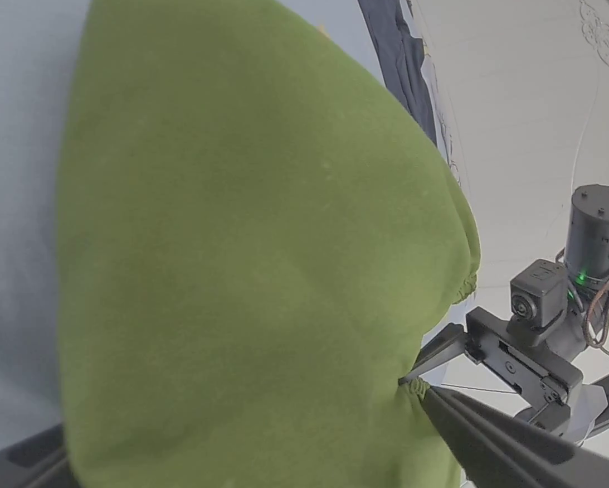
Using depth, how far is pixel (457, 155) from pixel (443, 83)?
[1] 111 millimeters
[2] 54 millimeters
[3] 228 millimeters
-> 3
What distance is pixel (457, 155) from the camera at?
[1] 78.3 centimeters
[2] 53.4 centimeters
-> 1
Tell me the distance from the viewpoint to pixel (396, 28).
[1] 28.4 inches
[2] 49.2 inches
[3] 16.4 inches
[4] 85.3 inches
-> 3
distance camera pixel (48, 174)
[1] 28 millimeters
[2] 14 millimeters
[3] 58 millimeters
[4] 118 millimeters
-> 3
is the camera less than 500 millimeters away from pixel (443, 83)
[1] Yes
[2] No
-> 2
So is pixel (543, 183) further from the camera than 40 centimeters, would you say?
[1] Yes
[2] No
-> 1
